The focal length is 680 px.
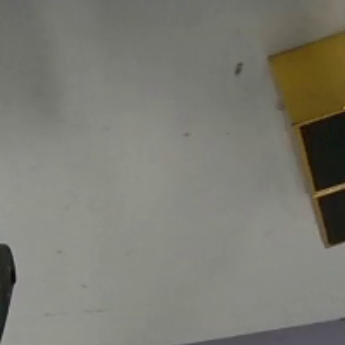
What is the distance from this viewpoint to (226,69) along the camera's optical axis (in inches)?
6.74

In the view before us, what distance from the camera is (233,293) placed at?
0.991 ft

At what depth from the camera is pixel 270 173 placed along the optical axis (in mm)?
218

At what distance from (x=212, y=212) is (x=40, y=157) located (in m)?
0.070

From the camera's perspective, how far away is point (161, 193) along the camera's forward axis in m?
0.218

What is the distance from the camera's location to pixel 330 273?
0.989ft

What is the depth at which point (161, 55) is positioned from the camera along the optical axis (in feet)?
0.537

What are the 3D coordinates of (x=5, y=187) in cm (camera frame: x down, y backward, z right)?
(0.4, -19.9, -4.7)

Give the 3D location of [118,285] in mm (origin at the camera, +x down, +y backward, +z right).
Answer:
(45, -270, -21)

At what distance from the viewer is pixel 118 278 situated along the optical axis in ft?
0.870

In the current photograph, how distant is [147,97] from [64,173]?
0.127 ft

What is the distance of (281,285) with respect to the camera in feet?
0.993

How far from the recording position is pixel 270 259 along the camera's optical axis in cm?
27.6

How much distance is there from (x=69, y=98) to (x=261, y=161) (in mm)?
68

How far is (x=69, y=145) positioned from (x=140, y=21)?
0.048 m

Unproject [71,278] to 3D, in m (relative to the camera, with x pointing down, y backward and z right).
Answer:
(0.040, -0.258, -0.037)

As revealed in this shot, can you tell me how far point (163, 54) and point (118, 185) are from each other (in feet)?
0.188
